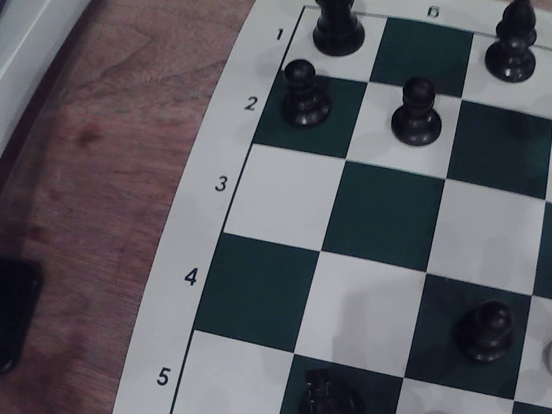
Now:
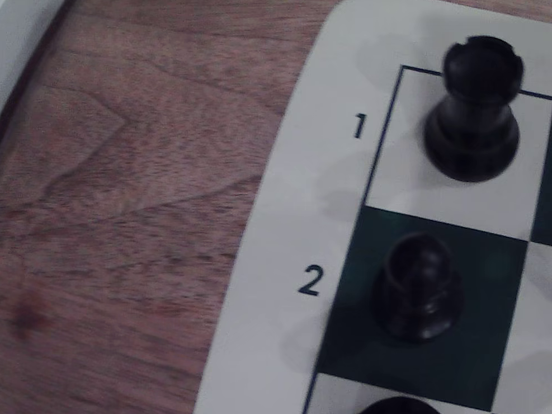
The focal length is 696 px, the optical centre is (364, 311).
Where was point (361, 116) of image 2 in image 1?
[280, 29]
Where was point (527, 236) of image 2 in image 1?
[367, 80]
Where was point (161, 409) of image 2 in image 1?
[166, 170]
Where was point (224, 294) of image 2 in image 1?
[204, 114]
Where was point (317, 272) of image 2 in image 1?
[254, 100]
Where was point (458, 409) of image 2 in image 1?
[326, 158]
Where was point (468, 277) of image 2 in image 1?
[333, 98]
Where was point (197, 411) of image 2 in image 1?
[185, 169]
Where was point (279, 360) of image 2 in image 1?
[232, 140]
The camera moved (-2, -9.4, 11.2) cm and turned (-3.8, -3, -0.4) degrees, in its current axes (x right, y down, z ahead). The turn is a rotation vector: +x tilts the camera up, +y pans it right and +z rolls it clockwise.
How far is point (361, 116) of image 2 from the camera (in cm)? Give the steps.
In image 1: (280, 29)
Lens distortion: too large to triangulate
Depth ≈ 15.5 cm
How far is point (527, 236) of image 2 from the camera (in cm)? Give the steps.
In image 1: (367, 80)
Lens distortion: too large to triangulate
Depth ≈ 14.5 cm
